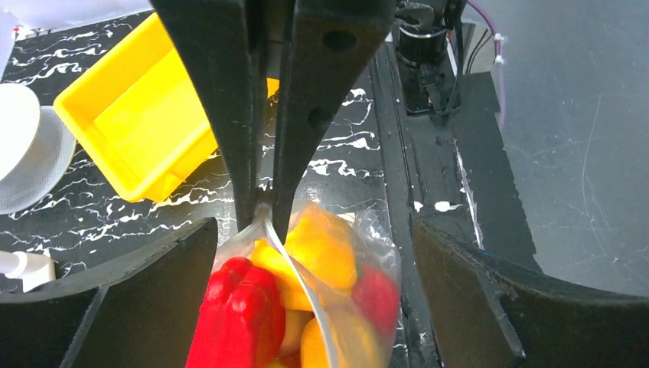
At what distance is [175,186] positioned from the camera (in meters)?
0.460

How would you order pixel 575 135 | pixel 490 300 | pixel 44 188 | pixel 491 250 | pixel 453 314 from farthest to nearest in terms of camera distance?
pixel 44 188 → pixel 575 135 → pixel 491 250 → pixel 453 314 → pixel 490 300

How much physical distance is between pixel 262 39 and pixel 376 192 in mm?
340

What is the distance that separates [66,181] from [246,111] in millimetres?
558

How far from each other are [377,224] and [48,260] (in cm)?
45.0

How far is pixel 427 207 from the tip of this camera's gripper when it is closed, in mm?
281

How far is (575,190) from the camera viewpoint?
1.208 feet

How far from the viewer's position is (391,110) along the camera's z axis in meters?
0.453

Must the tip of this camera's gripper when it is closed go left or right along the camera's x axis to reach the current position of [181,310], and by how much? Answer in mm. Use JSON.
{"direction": "left", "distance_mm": 44}

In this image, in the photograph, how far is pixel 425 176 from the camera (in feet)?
1.348

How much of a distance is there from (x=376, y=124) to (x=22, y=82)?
26.65 inches

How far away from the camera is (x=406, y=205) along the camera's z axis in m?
0.403

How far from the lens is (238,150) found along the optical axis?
0.378 ft

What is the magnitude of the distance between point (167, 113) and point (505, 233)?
501 millimetres

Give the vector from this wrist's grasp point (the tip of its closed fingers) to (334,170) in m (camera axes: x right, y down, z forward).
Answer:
(0.023, -0.039, 0.285)

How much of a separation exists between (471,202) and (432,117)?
0.123 m

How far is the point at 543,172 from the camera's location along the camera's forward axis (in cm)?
38.2

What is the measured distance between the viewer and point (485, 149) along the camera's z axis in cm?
40.5

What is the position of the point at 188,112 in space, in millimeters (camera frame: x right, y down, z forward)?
(-203, -116, 514)

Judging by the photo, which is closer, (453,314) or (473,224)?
(453,314)

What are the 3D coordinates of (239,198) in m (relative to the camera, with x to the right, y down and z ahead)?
(-0.032, 0.004, 0.132)

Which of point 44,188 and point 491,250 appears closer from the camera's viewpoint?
point 491,250

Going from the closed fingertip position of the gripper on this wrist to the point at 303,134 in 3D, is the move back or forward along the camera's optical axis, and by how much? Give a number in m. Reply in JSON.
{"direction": "back", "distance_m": 0.039}

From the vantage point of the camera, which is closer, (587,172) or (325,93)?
(325,93)

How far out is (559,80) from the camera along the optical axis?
0.419 m

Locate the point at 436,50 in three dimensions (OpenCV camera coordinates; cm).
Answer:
(15.4, -17.8, 42.9)

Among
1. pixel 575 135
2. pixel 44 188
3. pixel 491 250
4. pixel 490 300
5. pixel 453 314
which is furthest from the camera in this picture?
pixel 44 188
